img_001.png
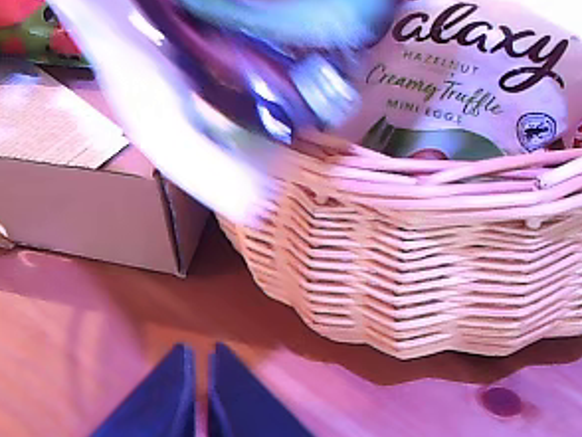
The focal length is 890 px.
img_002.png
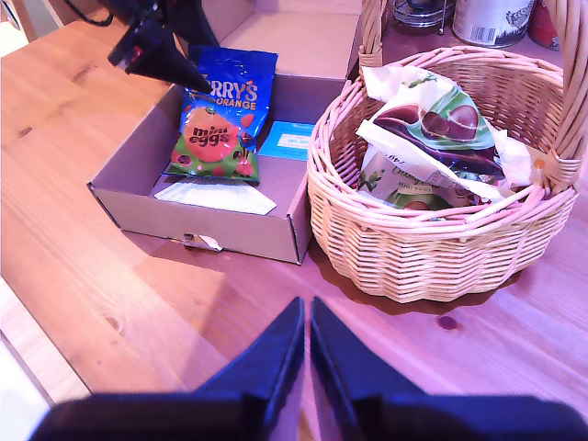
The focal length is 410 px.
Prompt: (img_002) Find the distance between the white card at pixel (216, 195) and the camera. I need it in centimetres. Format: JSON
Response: {"result_cm": 44.3}

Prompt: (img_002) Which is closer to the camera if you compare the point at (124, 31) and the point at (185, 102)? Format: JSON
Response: {"result": "point at (185, 102)"}

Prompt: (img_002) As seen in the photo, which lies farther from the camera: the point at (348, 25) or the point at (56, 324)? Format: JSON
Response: {"result": "point at (348, 25)"}

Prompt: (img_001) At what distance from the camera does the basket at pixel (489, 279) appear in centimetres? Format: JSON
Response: {"result_cm": 29.1}

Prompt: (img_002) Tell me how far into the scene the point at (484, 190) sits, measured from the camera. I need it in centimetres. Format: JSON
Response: {"result_cm": 27.0}

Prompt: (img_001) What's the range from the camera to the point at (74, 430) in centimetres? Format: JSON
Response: {"result_cm": 33.7}

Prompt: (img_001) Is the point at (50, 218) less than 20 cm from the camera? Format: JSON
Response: {"result": false}

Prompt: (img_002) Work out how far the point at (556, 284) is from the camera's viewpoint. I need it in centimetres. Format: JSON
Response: {"result_cm": 34.0}

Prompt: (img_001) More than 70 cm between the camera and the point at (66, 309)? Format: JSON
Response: {"result": false}

